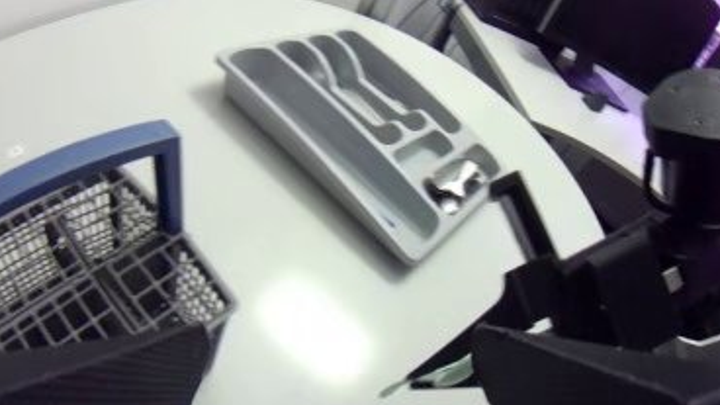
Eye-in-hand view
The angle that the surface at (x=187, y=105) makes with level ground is 0 deg.
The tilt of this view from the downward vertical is 47 deg.
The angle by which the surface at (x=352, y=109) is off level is 19 deg.
